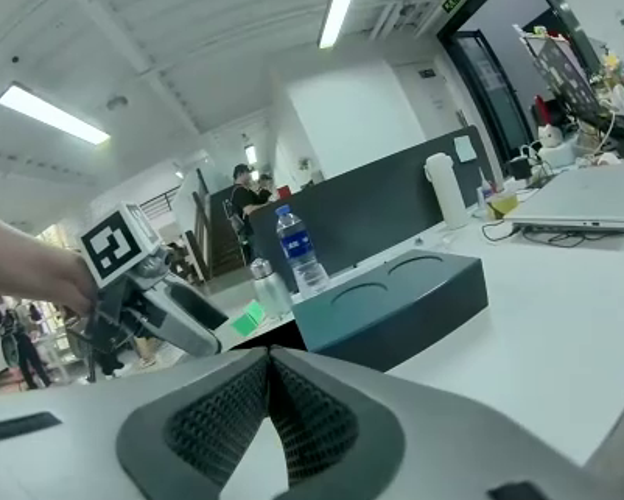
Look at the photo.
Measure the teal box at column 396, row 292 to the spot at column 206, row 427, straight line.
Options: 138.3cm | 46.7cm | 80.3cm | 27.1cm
27.1cm
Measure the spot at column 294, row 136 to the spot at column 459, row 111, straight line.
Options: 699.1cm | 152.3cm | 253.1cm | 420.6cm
253.1cm
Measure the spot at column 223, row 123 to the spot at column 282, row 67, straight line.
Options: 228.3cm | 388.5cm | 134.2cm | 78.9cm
134.2cm
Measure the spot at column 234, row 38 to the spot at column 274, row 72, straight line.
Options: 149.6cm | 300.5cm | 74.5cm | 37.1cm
74.5cm
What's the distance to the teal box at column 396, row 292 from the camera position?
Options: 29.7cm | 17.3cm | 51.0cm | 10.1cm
29.7cm
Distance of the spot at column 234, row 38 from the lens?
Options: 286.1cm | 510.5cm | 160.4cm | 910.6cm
160.4cm
